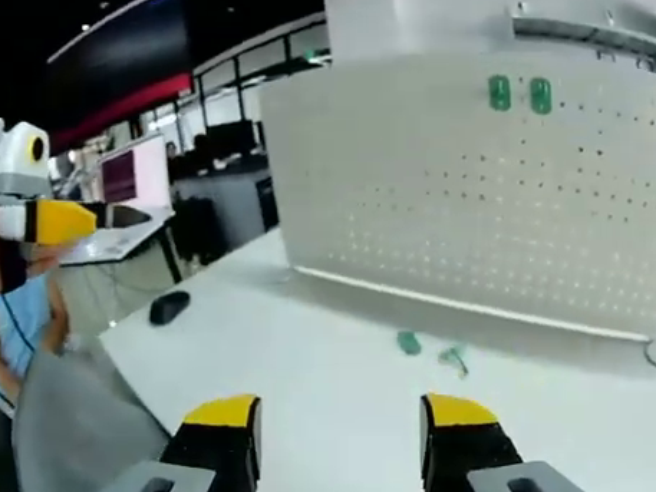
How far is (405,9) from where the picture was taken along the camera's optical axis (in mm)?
2133

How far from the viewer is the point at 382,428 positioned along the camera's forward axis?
0.887 feet

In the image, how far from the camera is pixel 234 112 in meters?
4.566

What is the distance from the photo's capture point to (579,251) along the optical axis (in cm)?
29.5

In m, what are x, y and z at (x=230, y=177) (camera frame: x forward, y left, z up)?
(2.455, 0.830, 0.588)

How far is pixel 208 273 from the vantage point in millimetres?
669

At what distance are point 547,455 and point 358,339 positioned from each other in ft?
0.957

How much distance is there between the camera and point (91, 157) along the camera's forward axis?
326.6 centimetres

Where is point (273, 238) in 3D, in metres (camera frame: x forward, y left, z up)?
(0.806, 0.146, 0.019)

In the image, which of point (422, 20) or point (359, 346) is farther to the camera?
point (422, 20)

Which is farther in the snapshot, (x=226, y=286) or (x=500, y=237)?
(x=226, y=286)

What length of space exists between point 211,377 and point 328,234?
1.000 feet

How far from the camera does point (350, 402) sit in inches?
12.16

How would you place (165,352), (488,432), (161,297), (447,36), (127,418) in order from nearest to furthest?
(488,432), (127,418), (165,352), (161,297), (447,36)

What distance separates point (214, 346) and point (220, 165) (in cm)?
277.2

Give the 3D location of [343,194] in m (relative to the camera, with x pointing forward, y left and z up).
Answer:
(0.479, -0.025, 0.082)

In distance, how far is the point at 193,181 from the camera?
266.0 centimetres

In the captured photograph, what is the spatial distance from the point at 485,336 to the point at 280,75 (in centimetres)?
440.0

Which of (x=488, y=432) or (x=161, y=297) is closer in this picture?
(x=488, y=432)

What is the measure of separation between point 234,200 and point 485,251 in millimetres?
2427

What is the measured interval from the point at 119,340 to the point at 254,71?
461.9 centimetres

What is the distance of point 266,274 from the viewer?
62.3 centimetres

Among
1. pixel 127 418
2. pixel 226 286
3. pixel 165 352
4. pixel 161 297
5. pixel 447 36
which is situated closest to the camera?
pixel 127 418
